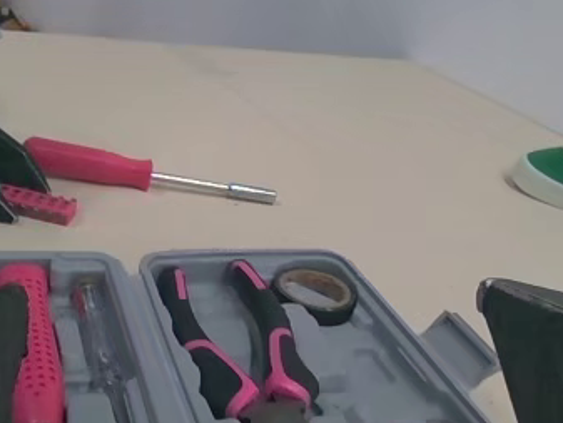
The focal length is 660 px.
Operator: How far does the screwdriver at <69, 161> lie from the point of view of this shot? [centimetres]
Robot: approx. 42.0 cm
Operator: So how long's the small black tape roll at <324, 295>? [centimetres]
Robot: approx. 4.2 cm
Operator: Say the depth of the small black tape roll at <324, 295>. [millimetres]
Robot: approx. 338 mm
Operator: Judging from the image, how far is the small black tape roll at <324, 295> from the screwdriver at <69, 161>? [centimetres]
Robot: approx. 18.7 cm
